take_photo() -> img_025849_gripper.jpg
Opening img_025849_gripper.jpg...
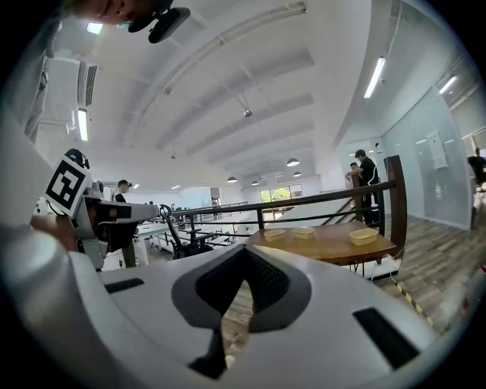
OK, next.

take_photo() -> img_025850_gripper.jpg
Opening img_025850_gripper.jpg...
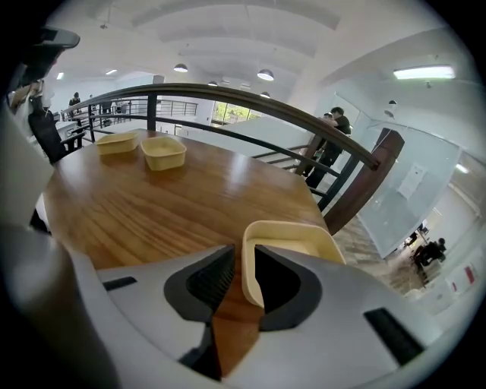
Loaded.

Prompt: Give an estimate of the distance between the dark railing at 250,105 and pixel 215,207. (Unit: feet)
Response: 1.8

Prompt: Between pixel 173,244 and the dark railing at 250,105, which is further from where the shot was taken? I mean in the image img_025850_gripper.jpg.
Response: dark railing at 250,105

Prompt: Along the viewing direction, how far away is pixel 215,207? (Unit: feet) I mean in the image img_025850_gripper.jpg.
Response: 0.7

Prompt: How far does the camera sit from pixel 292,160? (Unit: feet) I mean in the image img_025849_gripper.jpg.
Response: 14.1

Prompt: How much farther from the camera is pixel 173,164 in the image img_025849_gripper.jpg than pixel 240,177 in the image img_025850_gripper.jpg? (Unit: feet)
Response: 15.9

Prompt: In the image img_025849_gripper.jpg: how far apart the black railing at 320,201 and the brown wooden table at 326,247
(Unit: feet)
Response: 2.1

